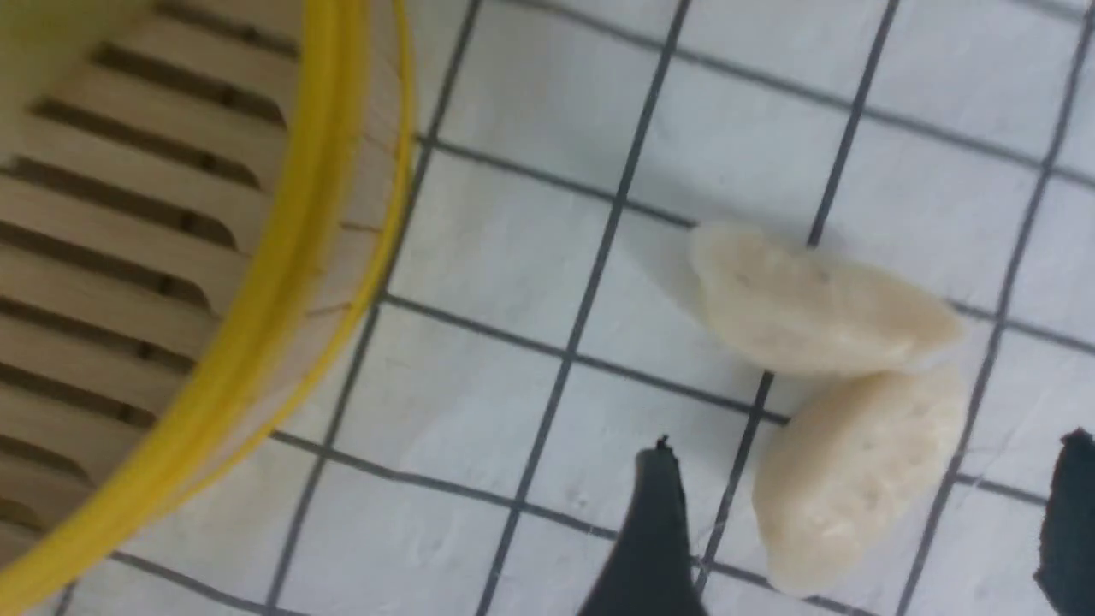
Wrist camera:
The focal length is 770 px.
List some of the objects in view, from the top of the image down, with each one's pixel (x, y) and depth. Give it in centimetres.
- yellow bamboo steamer basket: [196, 222], 17.6 cm
- white dumpling: [785, 309], 17.6 cm
- white dumpling: [830, 485], 17.8 cm

